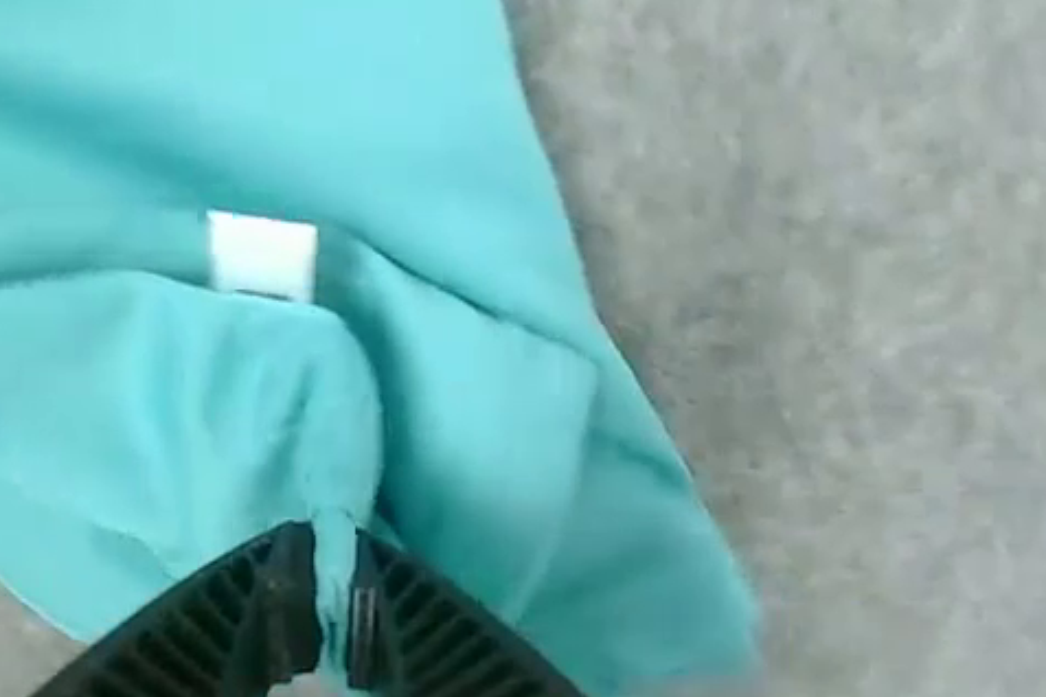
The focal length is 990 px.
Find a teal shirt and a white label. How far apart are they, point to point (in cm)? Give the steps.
Teal shirt: at (108, 266), depth: about 14.8 cm
White label: at (264, 255), depth: about 14.9 cm
Difference across the image: about 2.3 cm
Depth difference = 14.9 - 14.8 = 0.1 cm
Distance = sqrt(difference across the image^2 + depth difference^2) = sqrt(2.3^2 + 0.1^2) = 2.3 cm
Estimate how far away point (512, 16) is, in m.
0.18
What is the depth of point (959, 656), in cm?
24.5
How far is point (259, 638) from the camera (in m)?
0.12
